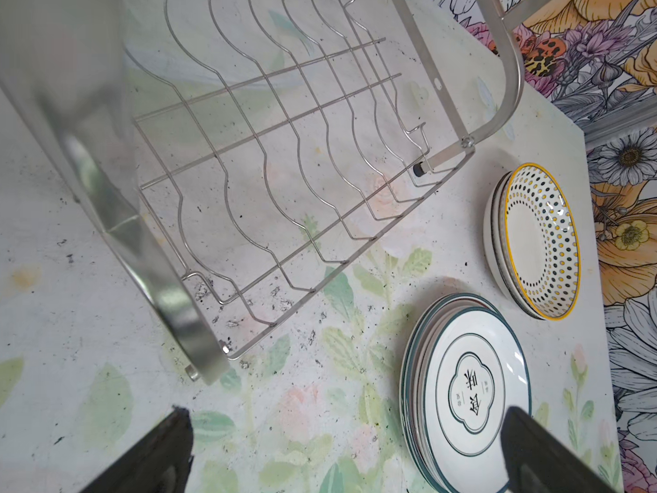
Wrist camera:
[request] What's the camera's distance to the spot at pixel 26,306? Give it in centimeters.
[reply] 20.3cm.
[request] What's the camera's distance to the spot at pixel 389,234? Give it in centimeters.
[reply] 35.3cm.
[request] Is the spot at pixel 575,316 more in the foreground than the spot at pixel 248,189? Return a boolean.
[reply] False
